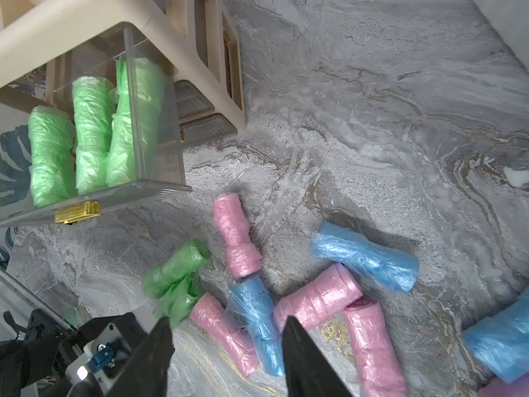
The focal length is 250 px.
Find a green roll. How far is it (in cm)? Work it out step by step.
Pixel: (189, 257)
Edges: (143, 291), (205, 246)
Span in the image = sqrt((205 - 143)**2 + (291 - 246)**2) = 77 px
Physical span ~ 11.3 cm
Depth = focal length * physical span / span in the image = 250 * 11.3 / 77 = 36.7 cm
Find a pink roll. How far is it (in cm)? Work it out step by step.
Pixel: (382, 381)
Edges: (356, 363), (394, 355)
Span in the image = sqrt((394 - 356)**2 + (363 - 355)**2) = 39 px
Physical span ~ 3.8 cm
Depth = focal length * physical span / span in the image = 250 * 3.8 / 39 = 24.4 cm
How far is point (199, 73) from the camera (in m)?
0.24
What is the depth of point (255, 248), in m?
0.32
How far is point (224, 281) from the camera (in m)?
0.35
